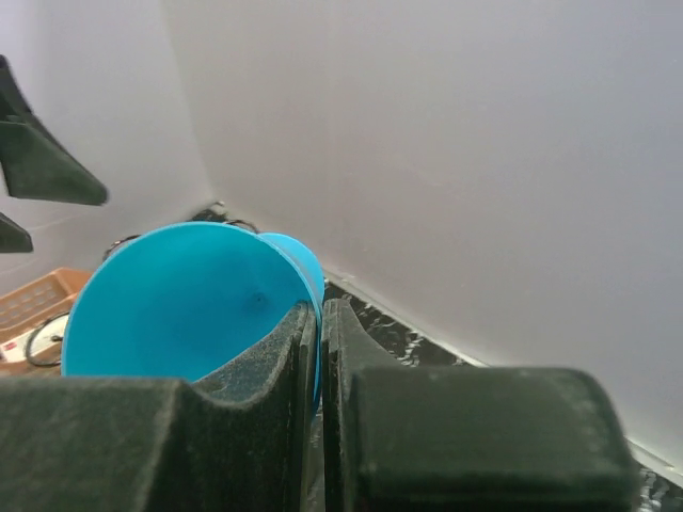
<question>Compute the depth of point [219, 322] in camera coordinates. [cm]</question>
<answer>The z-distance from the camera to point [219, 322] is 20.4 cm.</answer>
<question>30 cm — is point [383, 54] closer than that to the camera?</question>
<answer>No</answer>
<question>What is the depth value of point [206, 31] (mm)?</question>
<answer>The estimated depth of point [206, 31] from the camera is 732 mm.</answer>
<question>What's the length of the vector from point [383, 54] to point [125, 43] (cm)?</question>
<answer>The distance separating point [383, 54] and point [125, 43] is roughly 48.5 cm.</answer>
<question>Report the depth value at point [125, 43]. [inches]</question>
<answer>The range from the camera to point [125, 43] is 28.9 in.</answer>
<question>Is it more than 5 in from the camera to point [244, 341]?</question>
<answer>Yes</answer>
